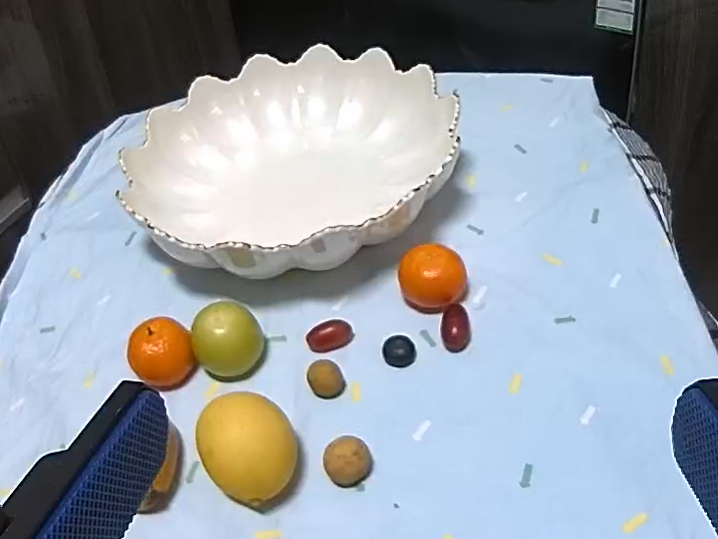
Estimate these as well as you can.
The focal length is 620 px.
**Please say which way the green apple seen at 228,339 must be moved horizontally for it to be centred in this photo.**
right

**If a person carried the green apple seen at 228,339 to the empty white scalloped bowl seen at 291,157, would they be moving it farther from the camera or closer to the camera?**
farther

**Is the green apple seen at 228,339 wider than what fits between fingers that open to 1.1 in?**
Yes.

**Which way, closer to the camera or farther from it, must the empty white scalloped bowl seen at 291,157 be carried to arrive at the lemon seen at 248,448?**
closer

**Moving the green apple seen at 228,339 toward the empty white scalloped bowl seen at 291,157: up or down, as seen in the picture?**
up

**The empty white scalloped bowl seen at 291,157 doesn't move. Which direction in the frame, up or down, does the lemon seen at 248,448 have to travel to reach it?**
up

